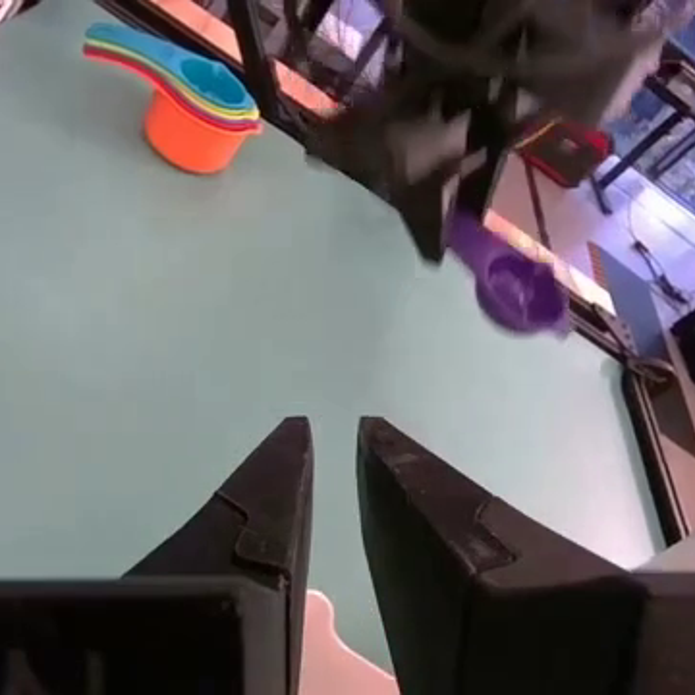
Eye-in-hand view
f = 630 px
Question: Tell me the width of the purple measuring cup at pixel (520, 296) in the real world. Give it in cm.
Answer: 4.0 cm

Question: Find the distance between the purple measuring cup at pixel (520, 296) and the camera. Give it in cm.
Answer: 34.6 cm

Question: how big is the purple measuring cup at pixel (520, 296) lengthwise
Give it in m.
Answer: 0.074 m

